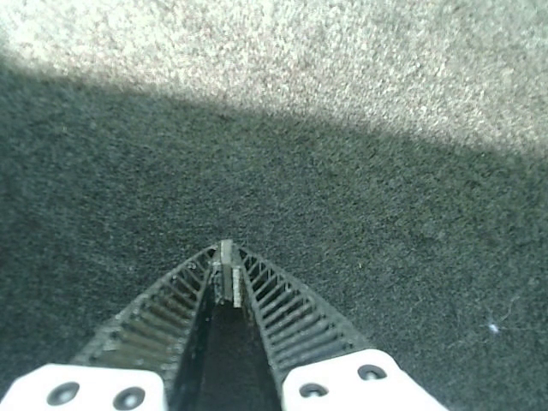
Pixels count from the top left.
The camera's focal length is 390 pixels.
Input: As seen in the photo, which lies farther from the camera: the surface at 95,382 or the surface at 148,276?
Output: surface at 148,276
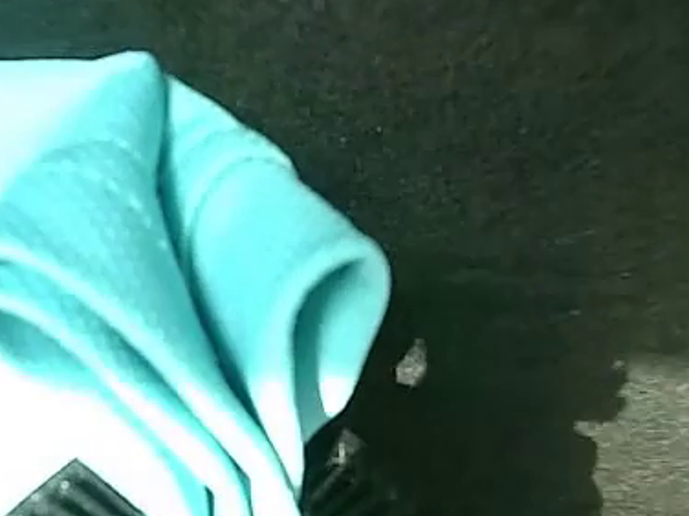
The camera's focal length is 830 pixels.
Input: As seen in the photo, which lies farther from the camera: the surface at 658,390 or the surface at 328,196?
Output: surface at 658,390
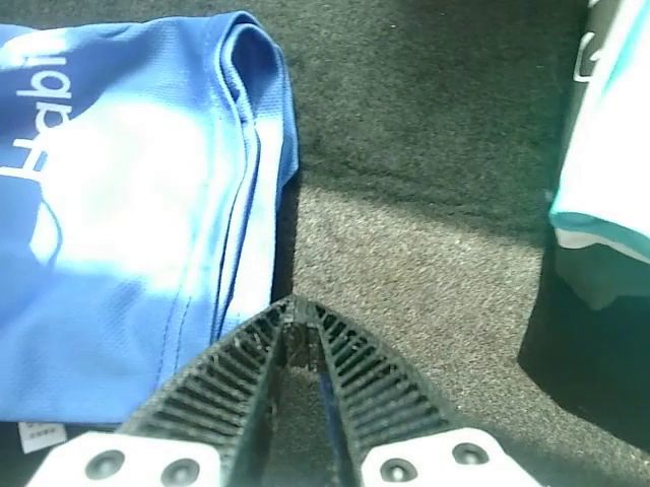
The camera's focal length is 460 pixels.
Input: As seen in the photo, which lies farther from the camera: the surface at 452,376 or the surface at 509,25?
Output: surface at 509,25
